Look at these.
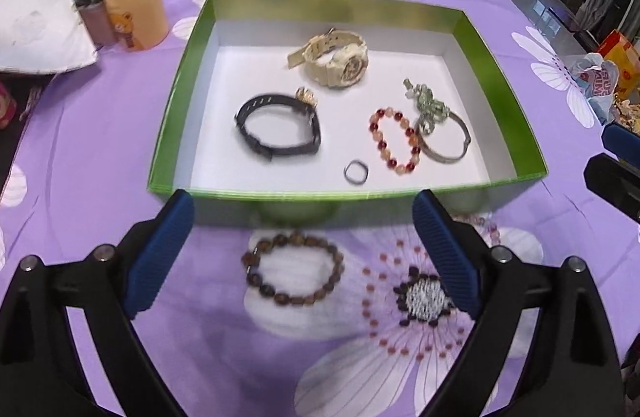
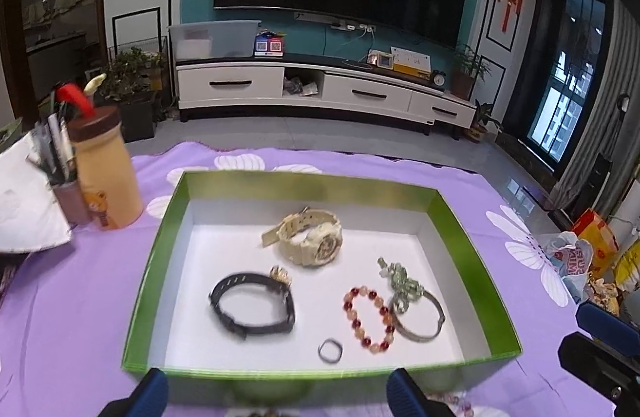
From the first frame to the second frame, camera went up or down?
up
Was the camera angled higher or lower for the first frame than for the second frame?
lower
